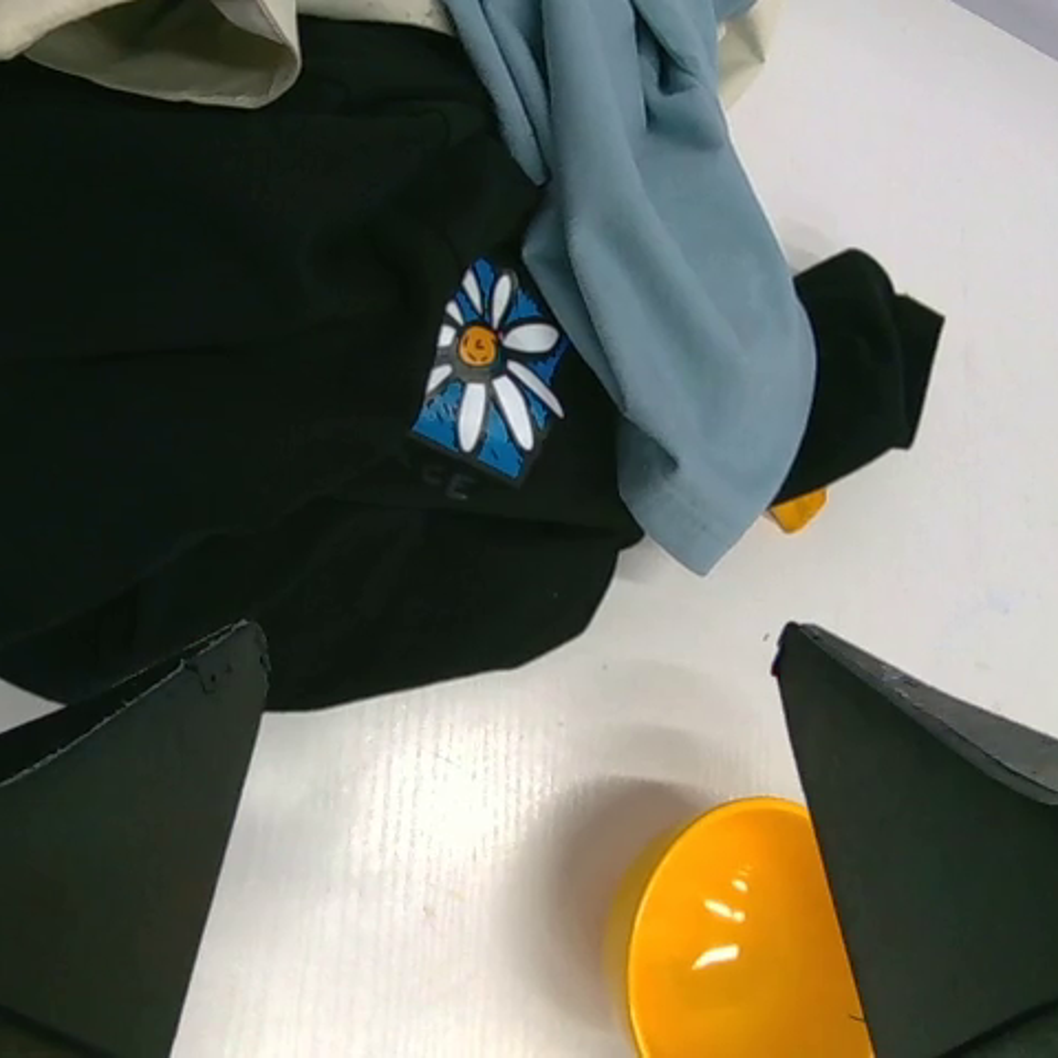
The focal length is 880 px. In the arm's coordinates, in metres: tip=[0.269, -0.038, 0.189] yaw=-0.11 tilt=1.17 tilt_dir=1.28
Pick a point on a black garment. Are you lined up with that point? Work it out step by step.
Black garment: at (153, 375)
Going straight down, the gripper lands at: (331, 704)
Error right in the picture ≈ -0.064 m
Error up in the picture ≈ 0.068 m
Picture right, in the arm's axes = (cos(yaw), sin(yaw)) = (cos(-0.11), sin(-0.11)) = (0.994, -0.110)
Picture up, in the arm's axes = (-sin(yaw), cos(yaw)) = (0.110, 0.994)
Move = error right × picture right + error up × picture up = -0.064 × (0.994, -0.110) + 0.068 × (0.110, 0.994) = (-0.056, 0.075) m
New position = tip + move = (0.269, -0.038) + (-0.056, 0.075) = (0.213, 0.037) m
Distance to move = √((-0.056)² + 0.075²) = 0.094 m
Lined up (within 0.02 m)? 0.094 ≥ 0.02, so no
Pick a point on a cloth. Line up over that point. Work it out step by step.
Cloth: at (724, 419)
Going straight down, the gripper lands at: (331, 704)
Error right in the picture ≈ 0.126 m
Error up in the picture ≈ 0.104 m
Picture right, in the arm's axes = (cos(yaw), sin(yaw)) = (cos(-0.11), sin(-0.11)) = (0.994, -0.110)
Picture up, in the arm's axes = (-sin(yaw), cos(yaw)) = (0.110, 0.994)
Move = error right × picture right + error up × picture up = 0.126 × (0.994, -0.110) + 0.104 × (0.110, 0.994) = (0.137, 0.090) m
New position = tip + move = (0.269, -0.038) + (0.137, 0.090) = (0.406, 0.052) m
Distance to move = √(0.137² + 0.090²) = 0.164 m
Lined up to begin with (within 0.02 m)? 0.164 ≥ 0.02, so no
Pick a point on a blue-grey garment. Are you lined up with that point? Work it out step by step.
Blue-grey garment: at (668, 289)
Going straight down, the gripper lands at: (331, 704)
Error right in the picture ≈ 0.089 m
Error up in the picture ≈ 0.135 m
Picture right, in the arm's axes = (cos(yaw), sin(yaw)) = (cos(-0.11), sin(-0.11)) = (0.994, -0.110)
Picture up, in the arm's axes = (-sin(yaw), cos(yaw)) = (0.110, 0.994)
Move = error right × picture right + error up × picture up = 0.089 × (0.994, -0.110) + 0.135 × (0.110, 0.994) = (0.103, 0.124) m
New position = tip + move = (0.269, -0.038) + (0.103, 0.124) = (0.372, 0.086) m
Distance to move = √(0.103² + 0.124²) = 0.161 m
Lined up (within 0.02 m)? 0.161 ≥ 0.02, so no
